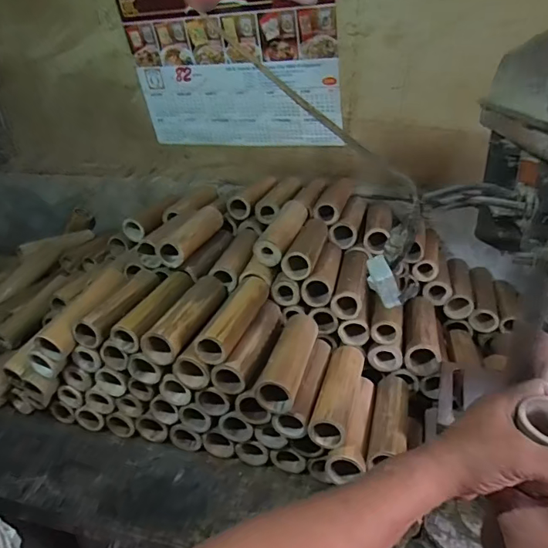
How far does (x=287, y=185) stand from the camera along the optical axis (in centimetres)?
105.0

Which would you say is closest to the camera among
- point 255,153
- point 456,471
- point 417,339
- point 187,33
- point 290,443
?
point 456,471

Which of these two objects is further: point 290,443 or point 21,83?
point 21,83

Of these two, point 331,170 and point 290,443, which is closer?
point 290,443

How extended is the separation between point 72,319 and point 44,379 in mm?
120

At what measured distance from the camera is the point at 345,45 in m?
0.870

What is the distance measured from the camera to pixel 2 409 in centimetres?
87.2

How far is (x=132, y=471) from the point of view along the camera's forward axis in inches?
28.91

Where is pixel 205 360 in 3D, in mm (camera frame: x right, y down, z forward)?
(-98, 125, 674)

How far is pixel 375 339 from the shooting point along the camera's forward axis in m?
0.778

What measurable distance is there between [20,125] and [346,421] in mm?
1158

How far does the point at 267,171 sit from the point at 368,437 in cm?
66.3

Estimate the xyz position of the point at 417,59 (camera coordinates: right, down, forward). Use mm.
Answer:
(255, -383, 836)

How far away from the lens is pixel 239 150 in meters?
1.111

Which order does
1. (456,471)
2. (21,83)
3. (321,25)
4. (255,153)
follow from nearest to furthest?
(456,471)
(321,25)
(255,153)
(21,83)

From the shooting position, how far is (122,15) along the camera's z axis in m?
0.988

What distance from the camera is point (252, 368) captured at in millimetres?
674

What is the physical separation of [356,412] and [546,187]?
1.424 ft

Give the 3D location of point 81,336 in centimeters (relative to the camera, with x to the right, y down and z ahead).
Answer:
(-30.3, 9.9, 73.9)

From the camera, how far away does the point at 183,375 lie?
2.271ft

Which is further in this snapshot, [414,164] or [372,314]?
[414,164]

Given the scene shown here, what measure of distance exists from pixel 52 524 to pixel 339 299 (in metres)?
0.557

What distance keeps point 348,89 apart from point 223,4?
0.947 ft
